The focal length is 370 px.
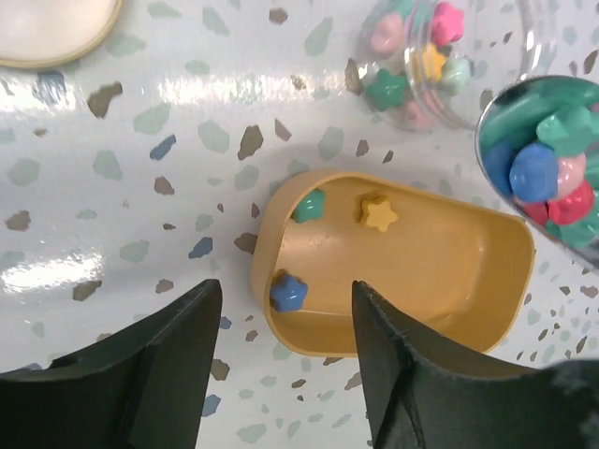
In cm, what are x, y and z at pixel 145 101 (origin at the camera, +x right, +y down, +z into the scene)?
(-7.9, -6.2, 17.9)

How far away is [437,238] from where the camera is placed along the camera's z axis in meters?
0.265

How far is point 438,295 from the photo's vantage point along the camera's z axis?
27.6 centimetres

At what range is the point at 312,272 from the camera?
231mm

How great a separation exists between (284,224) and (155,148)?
7.8 centimetres

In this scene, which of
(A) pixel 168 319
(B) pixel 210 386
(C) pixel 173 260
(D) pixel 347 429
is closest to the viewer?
(A) pixel 168 319

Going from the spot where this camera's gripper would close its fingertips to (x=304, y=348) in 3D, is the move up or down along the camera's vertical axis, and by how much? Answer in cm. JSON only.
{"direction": "down", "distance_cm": 4.1}

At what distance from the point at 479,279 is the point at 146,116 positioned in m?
0.254

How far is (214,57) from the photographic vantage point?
18.7cm

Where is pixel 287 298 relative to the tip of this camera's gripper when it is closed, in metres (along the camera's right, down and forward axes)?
(-0.002, 0.017, 0.064)

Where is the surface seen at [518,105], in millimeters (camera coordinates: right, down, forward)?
(89, -51, 151)

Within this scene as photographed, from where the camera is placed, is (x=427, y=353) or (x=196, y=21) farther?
(x=196, y=21)

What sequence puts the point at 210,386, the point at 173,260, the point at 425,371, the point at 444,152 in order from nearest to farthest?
1. the point at 425,371
2. the point at 173,260
3. the point at 210,386
4. the point at 444,152

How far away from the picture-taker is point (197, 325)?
113mm

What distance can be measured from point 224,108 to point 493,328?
234 mm

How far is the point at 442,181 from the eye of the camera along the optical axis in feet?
0.852

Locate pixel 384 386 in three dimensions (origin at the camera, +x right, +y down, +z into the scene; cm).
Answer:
(2.0, 4.1, 9.2)

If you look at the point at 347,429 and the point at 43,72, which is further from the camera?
the point at 347,429

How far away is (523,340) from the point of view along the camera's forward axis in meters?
0.336

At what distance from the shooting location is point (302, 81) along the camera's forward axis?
0.678ft

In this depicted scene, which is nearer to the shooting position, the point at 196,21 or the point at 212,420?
the point at 196,21

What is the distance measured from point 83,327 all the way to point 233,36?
0.172 meters

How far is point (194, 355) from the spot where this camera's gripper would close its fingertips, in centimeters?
4.9

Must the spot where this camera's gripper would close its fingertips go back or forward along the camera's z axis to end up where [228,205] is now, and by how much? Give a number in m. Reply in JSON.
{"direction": "forward", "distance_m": 0.058}

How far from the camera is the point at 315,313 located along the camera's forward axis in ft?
0.776

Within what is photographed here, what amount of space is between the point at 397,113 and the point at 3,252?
0.749 ft

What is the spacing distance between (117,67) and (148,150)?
0.131 feet
